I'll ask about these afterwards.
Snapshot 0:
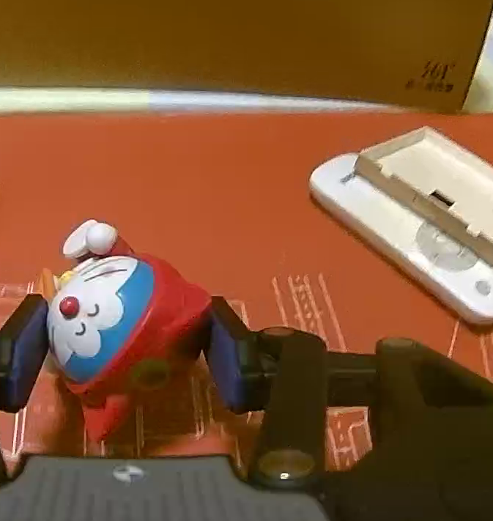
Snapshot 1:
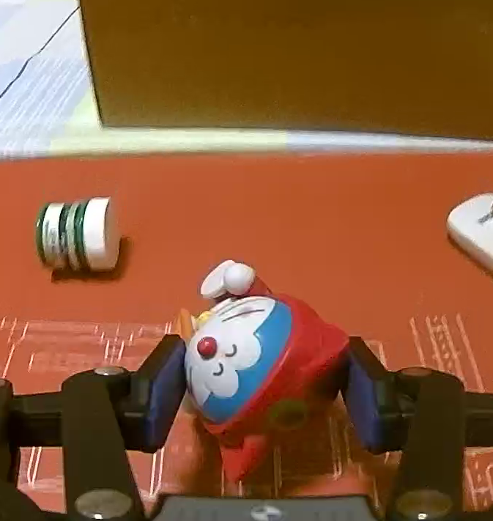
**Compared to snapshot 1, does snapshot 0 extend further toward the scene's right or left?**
Right.

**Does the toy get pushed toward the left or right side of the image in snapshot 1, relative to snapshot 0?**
Right.

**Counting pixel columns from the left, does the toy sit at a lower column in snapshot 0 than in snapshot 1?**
Yes.

